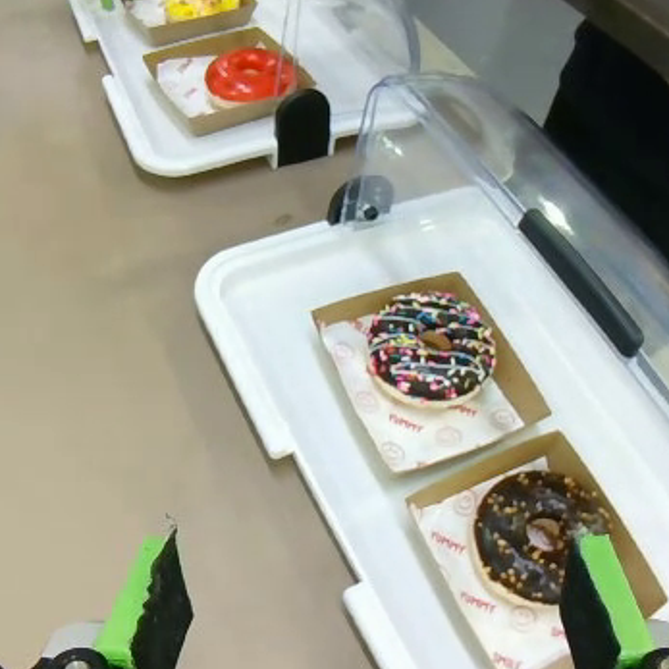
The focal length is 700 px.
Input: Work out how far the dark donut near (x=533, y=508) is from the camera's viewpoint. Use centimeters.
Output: 44.0 cm
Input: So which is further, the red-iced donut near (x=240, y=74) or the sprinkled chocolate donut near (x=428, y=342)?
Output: the red-iced donut
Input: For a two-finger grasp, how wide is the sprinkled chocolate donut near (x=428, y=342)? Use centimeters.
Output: 9.1 cm
